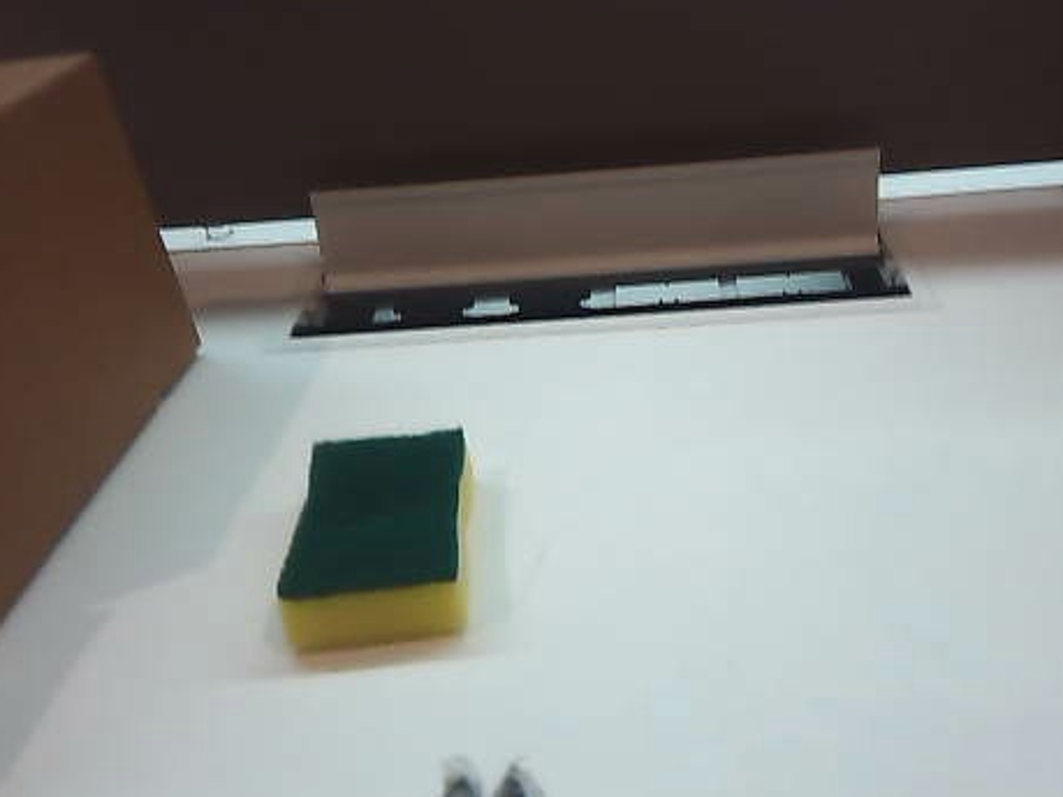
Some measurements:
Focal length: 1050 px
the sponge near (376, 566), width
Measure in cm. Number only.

6.9

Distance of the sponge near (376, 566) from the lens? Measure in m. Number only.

0.411

